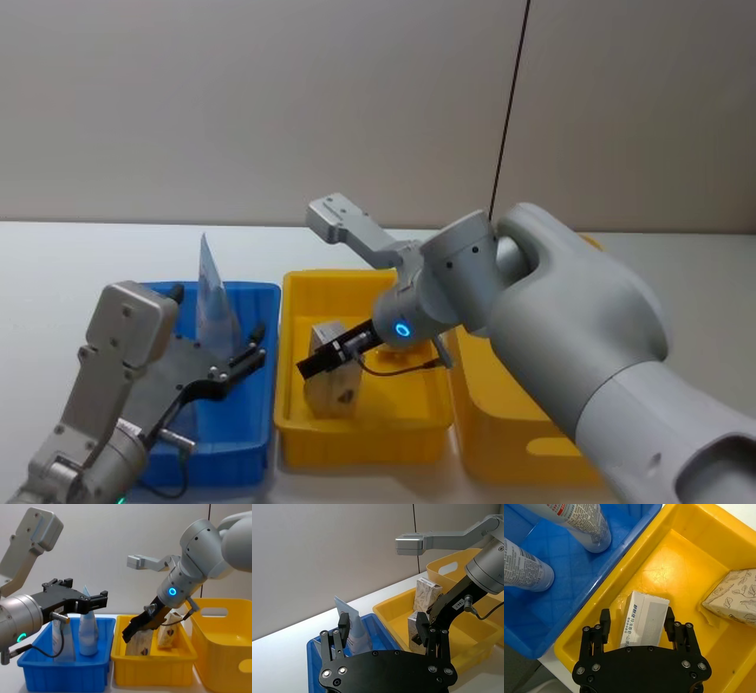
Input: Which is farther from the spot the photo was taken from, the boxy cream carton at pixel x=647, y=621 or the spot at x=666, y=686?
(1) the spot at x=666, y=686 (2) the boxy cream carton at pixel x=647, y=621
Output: (2)
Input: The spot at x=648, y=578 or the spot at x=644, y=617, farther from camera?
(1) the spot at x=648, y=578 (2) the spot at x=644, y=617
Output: (1)
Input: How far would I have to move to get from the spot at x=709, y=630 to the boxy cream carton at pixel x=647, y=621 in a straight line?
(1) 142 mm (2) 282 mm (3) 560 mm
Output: (1)
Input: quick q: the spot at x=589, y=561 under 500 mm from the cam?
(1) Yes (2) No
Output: (1)
